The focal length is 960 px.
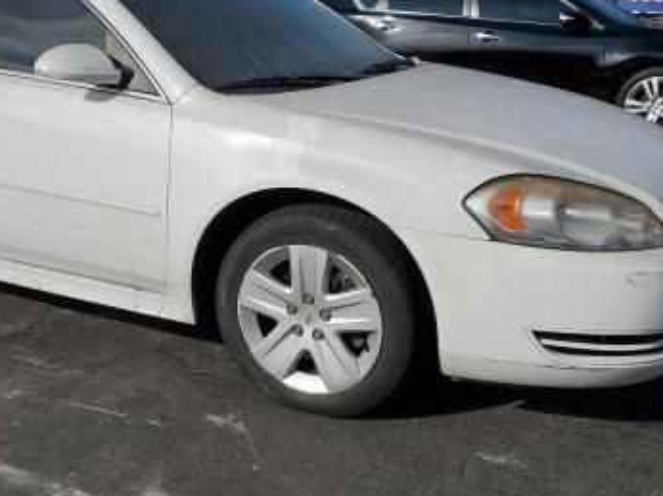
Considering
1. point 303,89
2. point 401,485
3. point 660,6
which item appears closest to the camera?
point 401,485

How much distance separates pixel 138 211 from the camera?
126 inches

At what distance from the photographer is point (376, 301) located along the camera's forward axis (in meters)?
2.95

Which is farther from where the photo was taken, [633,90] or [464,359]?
[633,90]

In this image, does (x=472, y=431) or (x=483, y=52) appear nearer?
(x=472, y=431)

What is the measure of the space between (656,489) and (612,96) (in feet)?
19.5

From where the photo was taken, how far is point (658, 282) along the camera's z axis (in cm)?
285

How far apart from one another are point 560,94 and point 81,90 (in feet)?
6.27

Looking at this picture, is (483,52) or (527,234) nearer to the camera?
(527,234)

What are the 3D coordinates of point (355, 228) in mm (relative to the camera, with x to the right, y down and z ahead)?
(70, -59, 2950)

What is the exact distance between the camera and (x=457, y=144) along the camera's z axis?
2967 mm

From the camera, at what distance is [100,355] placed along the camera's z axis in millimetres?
3491

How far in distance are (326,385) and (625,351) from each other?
2.91 ft

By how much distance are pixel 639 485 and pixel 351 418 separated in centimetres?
85

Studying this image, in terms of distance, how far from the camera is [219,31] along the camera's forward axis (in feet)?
11.6

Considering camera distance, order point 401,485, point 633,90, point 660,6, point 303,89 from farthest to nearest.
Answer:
1. point 660,6
2. point 633,90
3. point 303,89
4. point 401,485

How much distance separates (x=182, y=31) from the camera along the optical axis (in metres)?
3.40

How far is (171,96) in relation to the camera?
315 centimetres

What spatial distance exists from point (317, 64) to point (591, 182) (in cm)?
124

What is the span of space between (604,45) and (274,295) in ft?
19.5

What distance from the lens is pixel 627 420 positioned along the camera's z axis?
3192 mm

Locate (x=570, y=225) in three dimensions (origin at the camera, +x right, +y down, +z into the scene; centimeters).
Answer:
(68, -7, 286)

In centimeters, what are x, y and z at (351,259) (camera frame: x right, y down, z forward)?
(6, 3, 294)
